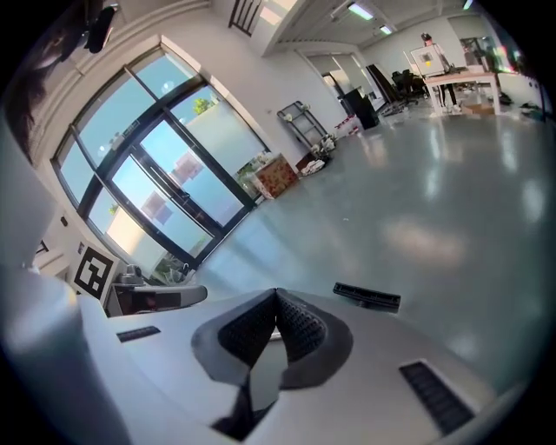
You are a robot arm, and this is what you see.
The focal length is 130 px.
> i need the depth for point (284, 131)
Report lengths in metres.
2.035 metres
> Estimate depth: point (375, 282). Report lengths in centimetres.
43.5 centimetres
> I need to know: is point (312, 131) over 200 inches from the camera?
no
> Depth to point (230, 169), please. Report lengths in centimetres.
211.2 centimetres
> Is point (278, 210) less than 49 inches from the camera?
no
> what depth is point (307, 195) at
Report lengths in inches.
54.2 inches
